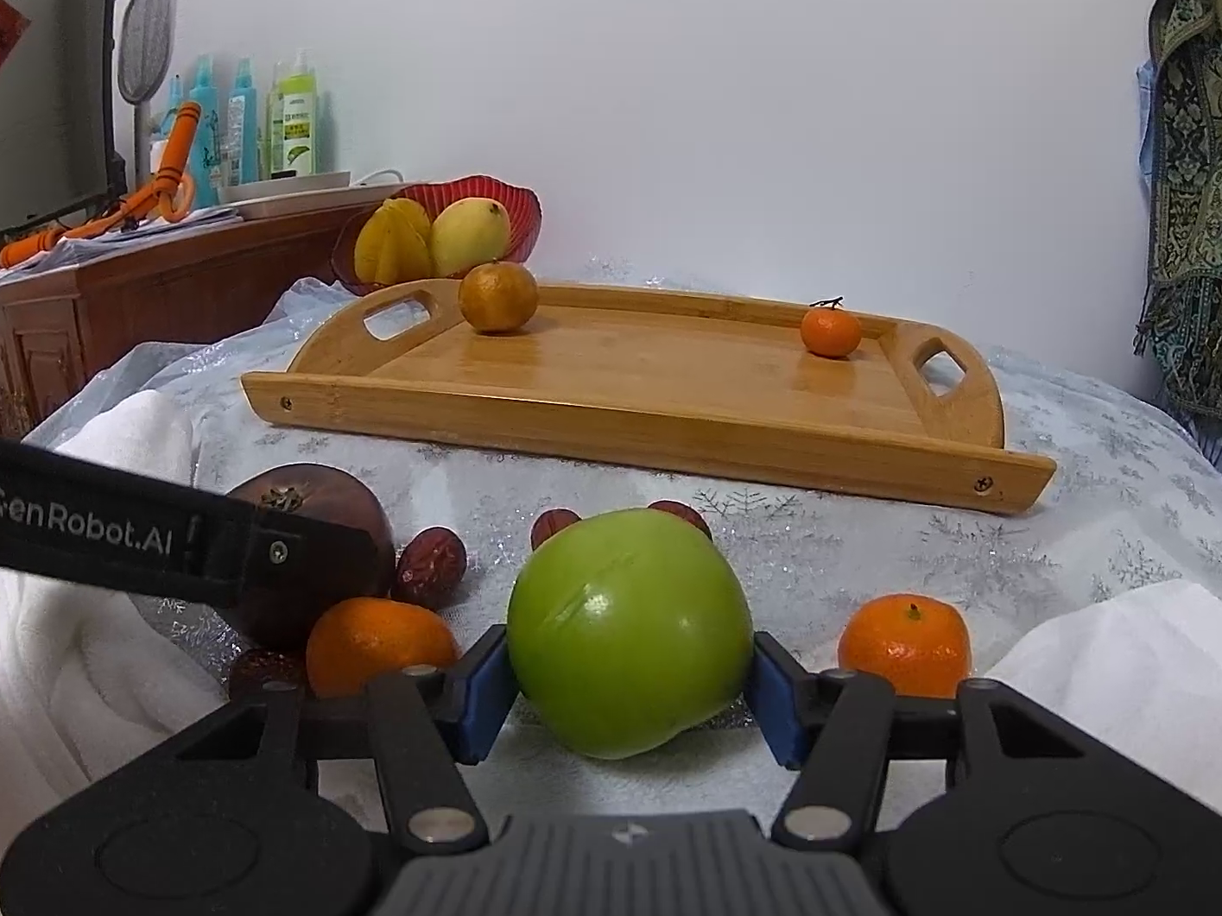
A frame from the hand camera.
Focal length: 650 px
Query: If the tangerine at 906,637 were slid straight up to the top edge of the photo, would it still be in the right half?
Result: yes
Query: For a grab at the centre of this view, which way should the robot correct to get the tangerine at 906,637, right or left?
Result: right
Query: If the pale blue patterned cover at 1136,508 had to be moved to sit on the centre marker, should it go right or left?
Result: left
